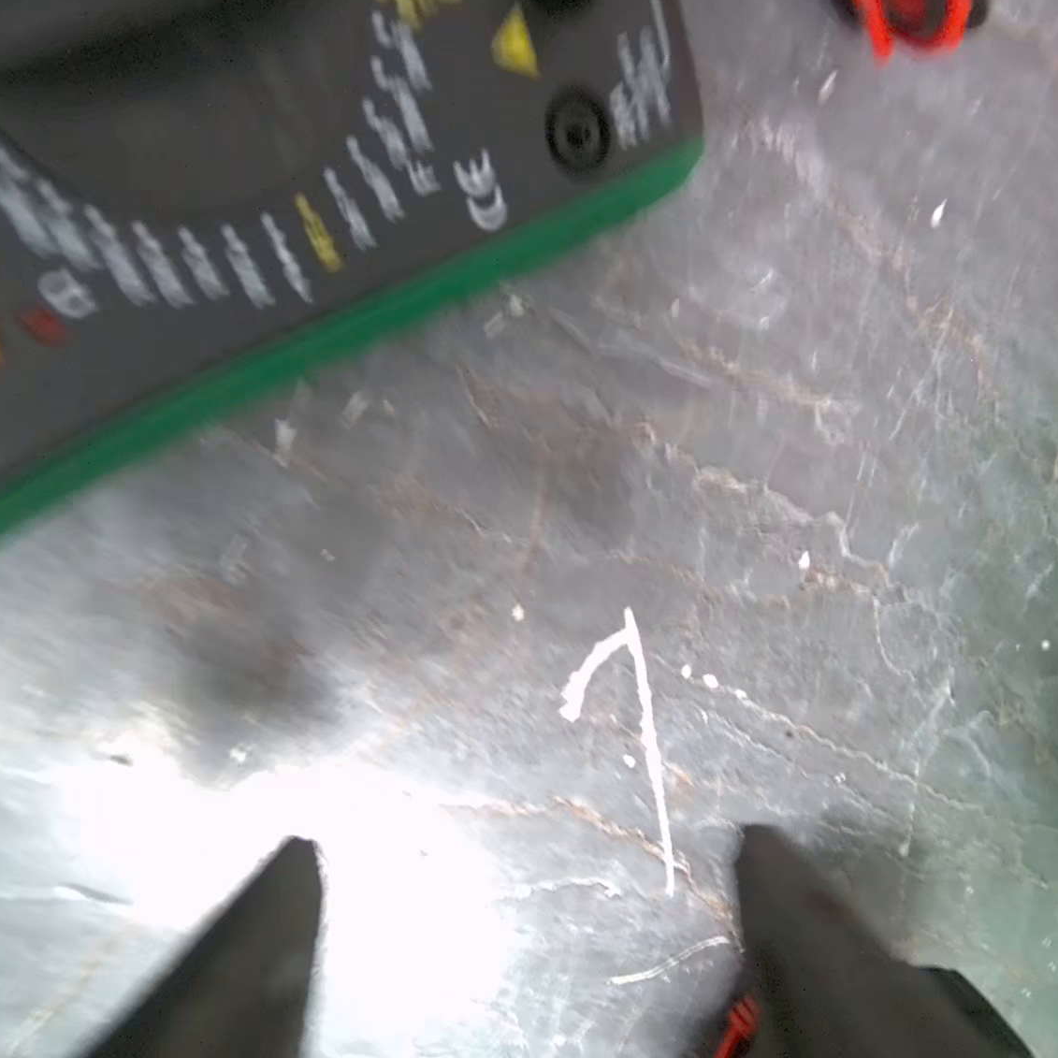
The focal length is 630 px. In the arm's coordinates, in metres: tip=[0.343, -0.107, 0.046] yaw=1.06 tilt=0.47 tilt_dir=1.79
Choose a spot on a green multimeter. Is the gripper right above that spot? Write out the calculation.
Green multimeter: at (15, 216)
Where the gripper would land: (468, 755)
Gap right in the picture ≈ -0.057 m
Gap up in the picture ≈ 0.084 m
Picture right, in the arm's axes = (cos(yaw), sin(yaw)) = (cos(1.06), sin(1.06)) = (0.489, 0.872)
Picture up, in the arm's axes = (-sin(yaw), cos(yaw)) = (-0.872, 0.489)
Move = gap right × picture right + gap up × picture up = -0.057 × (0.489, 0.872) + 0.084 × (-0.872, 0.489) = (-0.101, -0.009) m
New position = tip + move = (0.343, -0.107) + (-0.101, -0.009) = (0.242, -0.116) m
Distance to move = √((-0.101)² + (-0.009)²) = 0.101 m
Lined up (within 0.02 m)? 0.101 ≥ 0.02, so no
